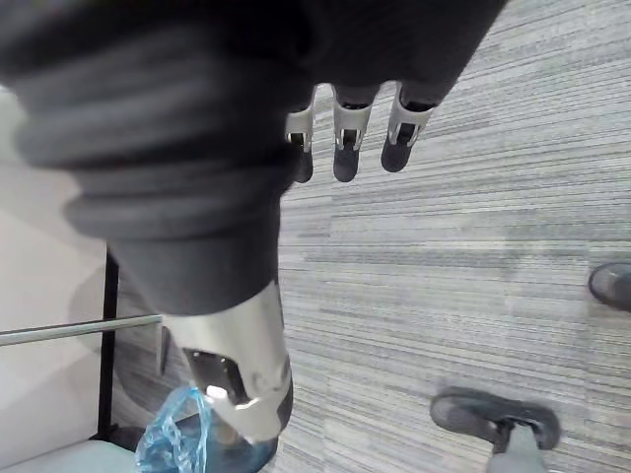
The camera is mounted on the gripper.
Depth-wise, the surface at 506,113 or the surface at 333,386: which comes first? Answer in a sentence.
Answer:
Between the surface at 506,113 and the surface at 333,386, the one closer to the camera is the surface at 506,113.
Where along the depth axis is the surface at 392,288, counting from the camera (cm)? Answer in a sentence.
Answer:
The photo places the surface at 392,288 at a depth of 60.5 cm.
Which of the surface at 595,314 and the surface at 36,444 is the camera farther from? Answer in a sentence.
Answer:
Given the surface at 595,314 and the surface at 36,444, the farther one from the lens is the surface at 36,444.
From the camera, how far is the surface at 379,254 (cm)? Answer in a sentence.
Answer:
The z-distance from the camera to the surface at 379,254 is 62.9 cm.
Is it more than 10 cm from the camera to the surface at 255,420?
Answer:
no
